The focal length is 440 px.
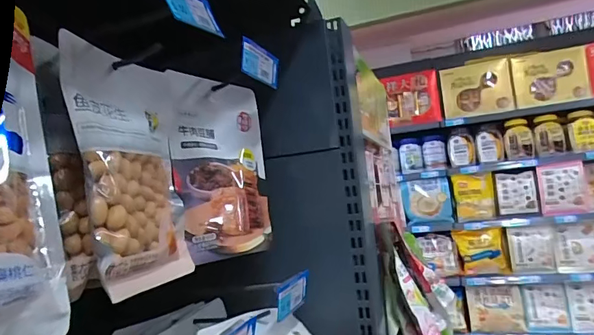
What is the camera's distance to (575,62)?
2205mm

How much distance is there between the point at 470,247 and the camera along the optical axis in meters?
2.32

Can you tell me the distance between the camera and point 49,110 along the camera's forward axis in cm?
37.3

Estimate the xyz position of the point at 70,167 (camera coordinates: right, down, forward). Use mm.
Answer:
(-193, 0, 372)

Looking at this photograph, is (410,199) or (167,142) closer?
(167,142)

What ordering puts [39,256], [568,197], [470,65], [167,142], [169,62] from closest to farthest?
[39,256] → [167,142] → [169,62] → [568,197] → [470,65]

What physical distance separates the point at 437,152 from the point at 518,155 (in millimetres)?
413

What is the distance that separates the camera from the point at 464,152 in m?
2.39

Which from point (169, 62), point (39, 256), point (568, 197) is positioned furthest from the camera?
point (568, 197)

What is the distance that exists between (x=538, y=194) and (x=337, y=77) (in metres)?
1.93

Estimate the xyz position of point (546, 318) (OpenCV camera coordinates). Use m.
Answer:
(1.297, 0.783, 2.264)

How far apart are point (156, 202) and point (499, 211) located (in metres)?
2.27

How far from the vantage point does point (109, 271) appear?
0.34 metres

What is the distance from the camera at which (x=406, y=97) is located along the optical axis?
2.60 meters

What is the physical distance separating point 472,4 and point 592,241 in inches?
53.71

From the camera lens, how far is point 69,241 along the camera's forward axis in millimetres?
366

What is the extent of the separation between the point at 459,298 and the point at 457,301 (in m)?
0.02

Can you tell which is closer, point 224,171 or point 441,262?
point 224,171

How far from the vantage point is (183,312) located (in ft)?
2.07

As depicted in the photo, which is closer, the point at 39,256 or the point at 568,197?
the point at 39,256

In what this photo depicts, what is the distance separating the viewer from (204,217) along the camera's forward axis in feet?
1.67

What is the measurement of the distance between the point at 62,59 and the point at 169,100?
0.540 ft

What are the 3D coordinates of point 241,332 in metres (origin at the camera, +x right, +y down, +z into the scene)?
(-0.052, 0.153, 0.404)
